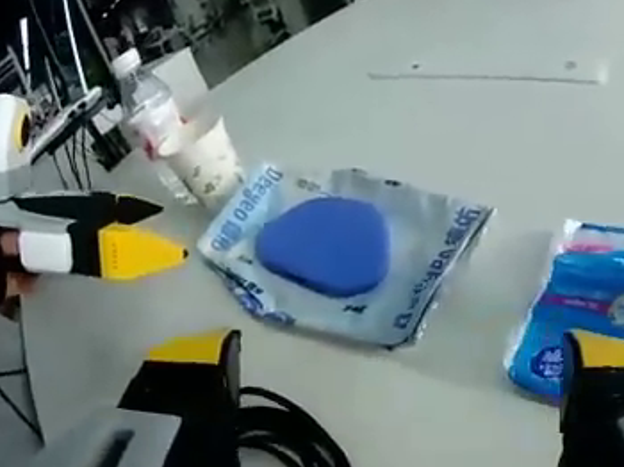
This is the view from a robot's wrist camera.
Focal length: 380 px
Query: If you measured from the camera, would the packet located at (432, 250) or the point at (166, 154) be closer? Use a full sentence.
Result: Looking at the packet located at (432, 250) and the point at (166, 154), what sits nearer the lens is the packet located at (432, 250).
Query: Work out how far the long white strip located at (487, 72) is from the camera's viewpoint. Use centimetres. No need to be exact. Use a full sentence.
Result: From where the picture was taken, the long white strip located at (487, 72) is about 35 cm away.
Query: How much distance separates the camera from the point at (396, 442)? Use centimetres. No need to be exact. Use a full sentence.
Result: The photo places the point at (396, 442) at a depth of 15 cm.
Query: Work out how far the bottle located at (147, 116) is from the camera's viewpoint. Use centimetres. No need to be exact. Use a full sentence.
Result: From the lens, the bottle located at (147, 116) is about 33 cm away.
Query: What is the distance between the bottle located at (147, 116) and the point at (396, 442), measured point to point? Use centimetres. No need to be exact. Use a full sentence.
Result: The distance from the bottle located at (147, 116) to the point at (396, 442) is 34 cm.
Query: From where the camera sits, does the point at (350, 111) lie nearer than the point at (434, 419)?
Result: no
